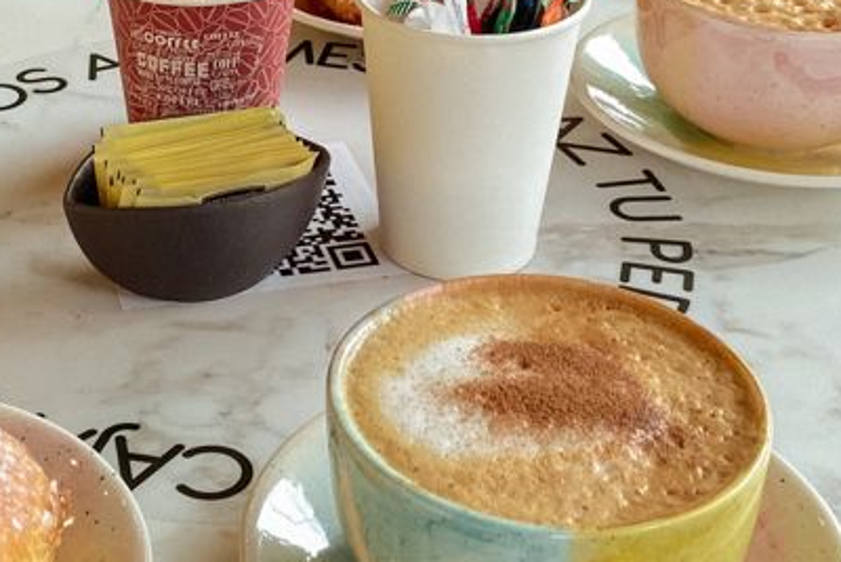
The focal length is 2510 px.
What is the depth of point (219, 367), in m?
0.766
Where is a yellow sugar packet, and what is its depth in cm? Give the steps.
Location: (196, 156)
Opposite edges: (95, 171), (303, 144)
Apparent span = sqrt((303 - 95)**2 + (171 - 144)**2) = 210 px
True span ~ 6.6 cm
Depth = focal length * true span / apparent span = 2510 * 6.6 / 210 = 78.9 cm
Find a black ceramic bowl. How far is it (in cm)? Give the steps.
Location: (194, 234)
Opposite edges: (80, 247), (308, 222)
Apparent span = sqrt((308 - 80)**2 + (247 - 222)**2) = 229 px
True span ~ 7.1 cm
Depth = focal length * true span / apparent span = 2510 * 7.1 / 229 = 77.8 cm
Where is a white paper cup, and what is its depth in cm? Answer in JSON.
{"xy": [459, 131], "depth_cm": 78.8}
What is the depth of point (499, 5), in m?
0.793
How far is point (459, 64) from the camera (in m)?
0.774
